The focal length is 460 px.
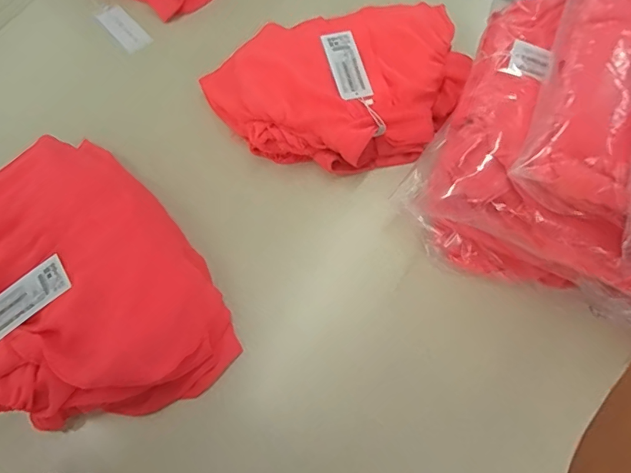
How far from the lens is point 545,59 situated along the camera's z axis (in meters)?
0.555

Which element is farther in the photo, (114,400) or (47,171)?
(47,171)

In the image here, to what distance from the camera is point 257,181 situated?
2.318 feet

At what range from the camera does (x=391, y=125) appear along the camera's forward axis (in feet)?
2.219

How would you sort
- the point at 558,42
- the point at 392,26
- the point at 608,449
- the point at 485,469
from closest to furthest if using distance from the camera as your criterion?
the point at 608,449, the point at 558,42, the point at 485,469, the point at 392,26

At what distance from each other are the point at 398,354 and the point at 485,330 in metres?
0.137

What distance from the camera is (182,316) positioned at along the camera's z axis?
1.823 ft

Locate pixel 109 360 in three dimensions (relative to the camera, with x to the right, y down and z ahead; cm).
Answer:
(-22.8, 13.7, 50.1)

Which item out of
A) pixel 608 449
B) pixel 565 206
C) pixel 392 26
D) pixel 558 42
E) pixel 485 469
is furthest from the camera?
pixel 392 26

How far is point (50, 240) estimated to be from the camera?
54.6 cm

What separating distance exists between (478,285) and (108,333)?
52.7 centimetres

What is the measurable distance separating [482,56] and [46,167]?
596 mm

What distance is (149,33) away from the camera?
31.73 inches

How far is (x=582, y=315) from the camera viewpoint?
0.641 meters

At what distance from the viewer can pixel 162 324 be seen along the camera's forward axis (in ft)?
1.754

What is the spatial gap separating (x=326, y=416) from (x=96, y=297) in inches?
16.39

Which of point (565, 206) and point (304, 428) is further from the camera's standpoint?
point (304, 428)

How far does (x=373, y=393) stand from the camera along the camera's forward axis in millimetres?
737

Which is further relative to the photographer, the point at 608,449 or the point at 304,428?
the point at 304,428

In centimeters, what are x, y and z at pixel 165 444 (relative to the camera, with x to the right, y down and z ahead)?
(-24.2, 33.6, 73.3)

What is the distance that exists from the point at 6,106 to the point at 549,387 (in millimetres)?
982

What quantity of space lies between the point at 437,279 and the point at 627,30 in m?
0.398

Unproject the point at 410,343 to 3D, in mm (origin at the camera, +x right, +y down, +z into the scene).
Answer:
(151, 170, 736)
